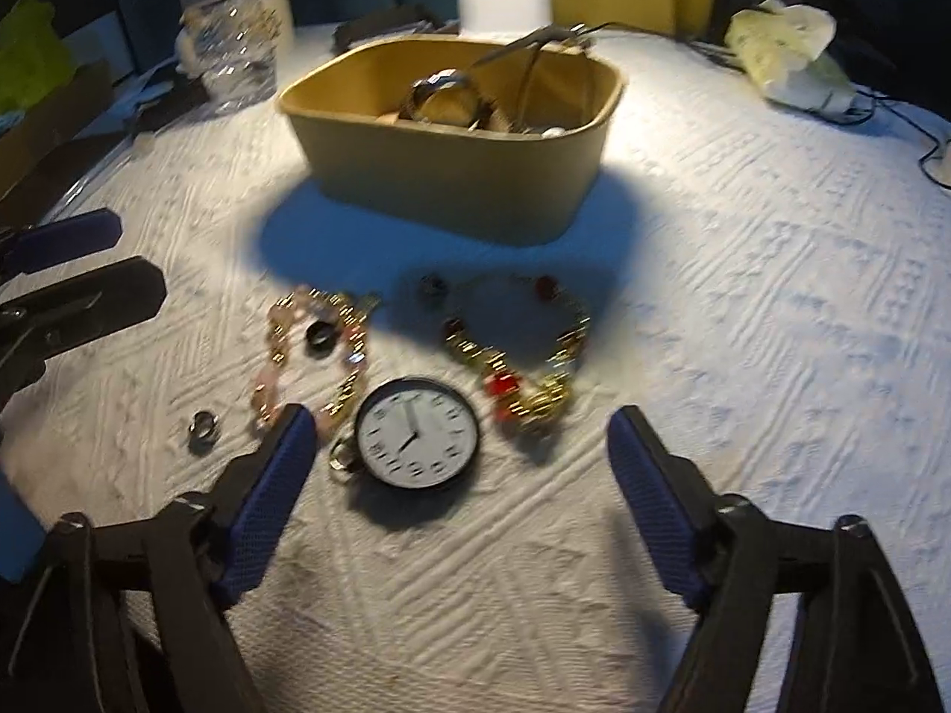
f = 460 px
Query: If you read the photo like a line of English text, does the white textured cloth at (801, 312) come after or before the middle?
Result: After
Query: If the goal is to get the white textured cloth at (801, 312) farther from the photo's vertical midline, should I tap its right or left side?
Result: Left
